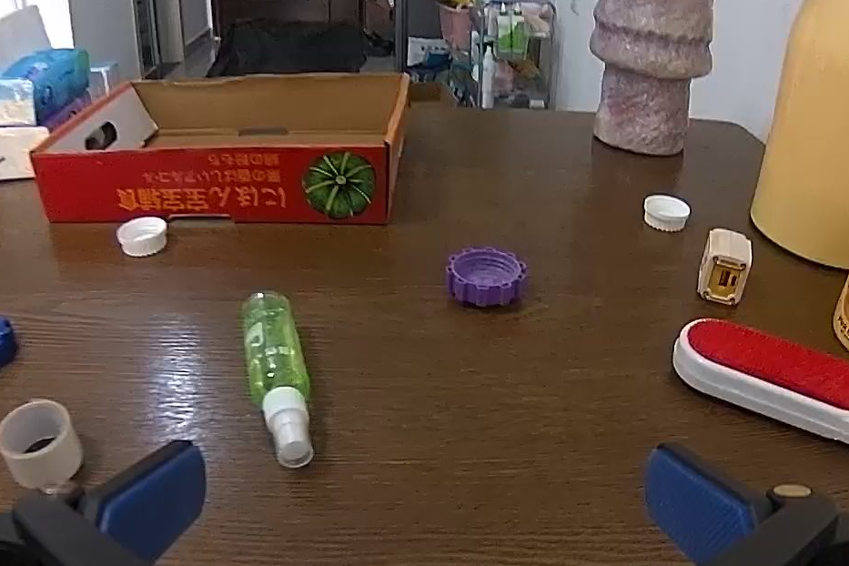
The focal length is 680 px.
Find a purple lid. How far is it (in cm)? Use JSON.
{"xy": [483, 277], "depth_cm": 45.1}
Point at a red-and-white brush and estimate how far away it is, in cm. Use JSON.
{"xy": [782, 379], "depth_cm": 34.8}
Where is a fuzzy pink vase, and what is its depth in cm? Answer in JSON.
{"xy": [655, 6], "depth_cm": 61.5}
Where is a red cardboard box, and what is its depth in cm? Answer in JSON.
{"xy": [246, 154], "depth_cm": 51.7}
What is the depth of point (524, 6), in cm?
207.5
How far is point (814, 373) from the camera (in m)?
0.351
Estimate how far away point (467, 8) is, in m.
2.515
